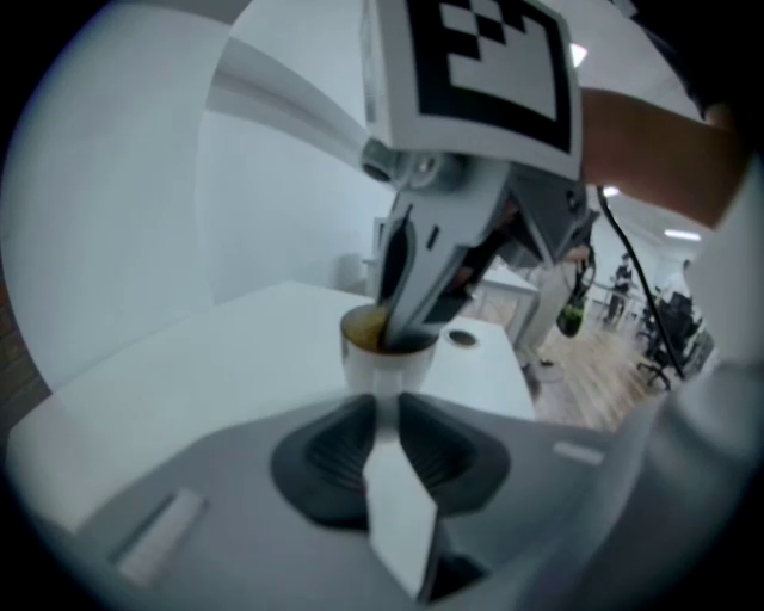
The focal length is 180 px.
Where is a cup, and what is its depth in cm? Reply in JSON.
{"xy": [375, 363], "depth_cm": 11.3}
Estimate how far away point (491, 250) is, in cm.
9.3
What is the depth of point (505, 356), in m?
0.249
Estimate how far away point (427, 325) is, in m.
0.113
